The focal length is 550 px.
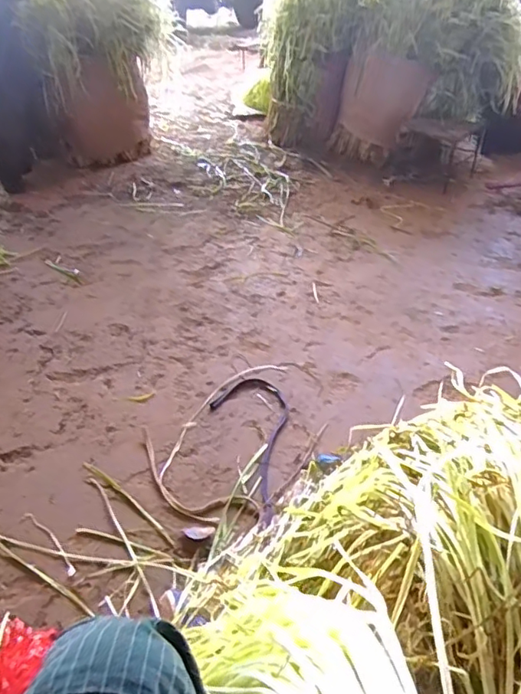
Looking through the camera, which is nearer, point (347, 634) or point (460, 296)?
point (347, 634)

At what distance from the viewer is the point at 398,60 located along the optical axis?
2051 mm

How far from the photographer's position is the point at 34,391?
124.1cm

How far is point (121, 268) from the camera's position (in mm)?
1680

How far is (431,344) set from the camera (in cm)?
134.0

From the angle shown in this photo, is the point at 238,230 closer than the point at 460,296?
No

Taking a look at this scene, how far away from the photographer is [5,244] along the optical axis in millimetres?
1785

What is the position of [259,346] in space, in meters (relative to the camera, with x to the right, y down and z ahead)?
(-0.003, -0.001, 1.375)

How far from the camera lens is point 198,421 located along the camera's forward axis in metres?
1.157

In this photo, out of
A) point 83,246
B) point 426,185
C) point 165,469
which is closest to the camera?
point 165,469

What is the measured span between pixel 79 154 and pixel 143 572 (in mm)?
1984

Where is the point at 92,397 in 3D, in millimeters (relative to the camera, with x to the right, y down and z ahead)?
(-372, 111, 1220)

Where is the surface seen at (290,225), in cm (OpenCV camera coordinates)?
(10.4, -41.8, 189.5)

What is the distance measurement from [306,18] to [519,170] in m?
1.034

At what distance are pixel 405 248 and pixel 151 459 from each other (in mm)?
1089

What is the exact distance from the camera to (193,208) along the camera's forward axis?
2000 mm

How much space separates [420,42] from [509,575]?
2.044 meters

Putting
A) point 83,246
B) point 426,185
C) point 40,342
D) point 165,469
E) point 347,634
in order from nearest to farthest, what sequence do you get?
point 347,634 → point 165,469 → point 40,342 → point 83,246 → point 426,185

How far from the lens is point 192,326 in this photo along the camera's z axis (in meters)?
1.445

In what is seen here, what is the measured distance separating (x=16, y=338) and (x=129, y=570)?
75.3 centimetres

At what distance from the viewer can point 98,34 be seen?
80.37 inches

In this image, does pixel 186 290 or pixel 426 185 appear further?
pixel 426 185

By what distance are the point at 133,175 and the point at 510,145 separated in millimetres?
1565
